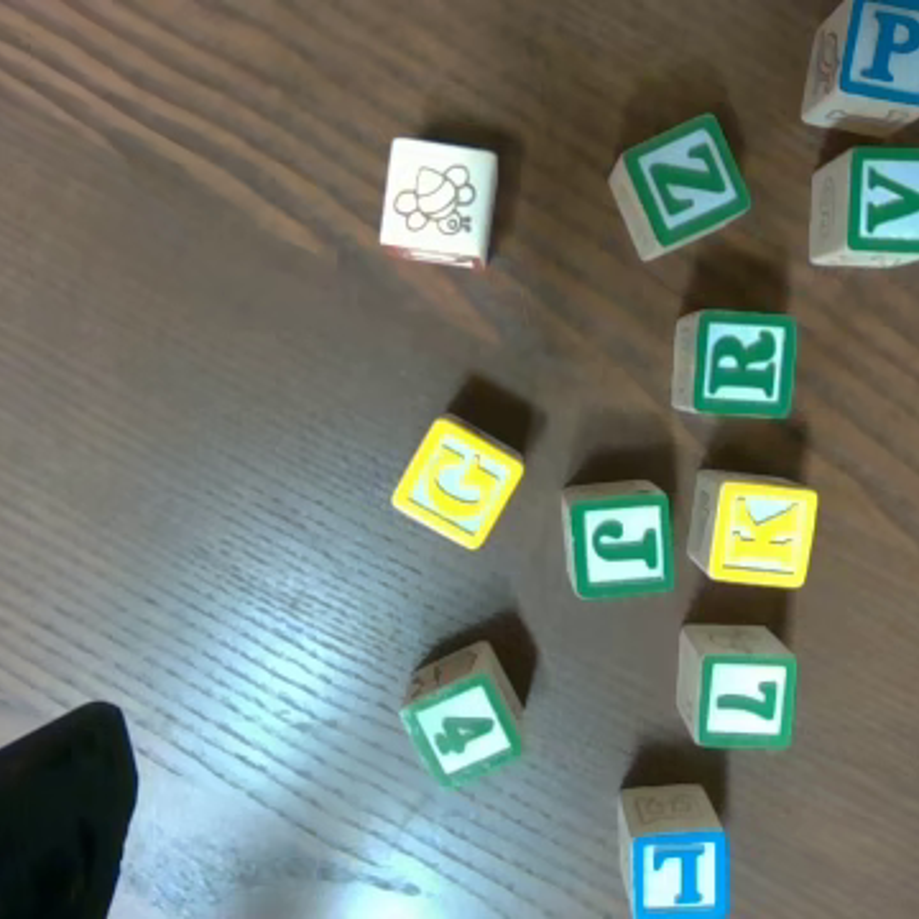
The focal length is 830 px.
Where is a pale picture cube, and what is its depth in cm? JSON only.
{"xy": [445, 177], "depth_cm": 23.6}
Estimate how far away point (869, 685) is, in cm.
28.6
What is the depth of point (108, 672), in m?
0.28
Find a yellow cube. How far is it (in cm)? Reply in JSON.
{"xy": [460, 476], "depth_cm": 24.5}
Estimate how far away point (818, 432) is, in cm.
27.7
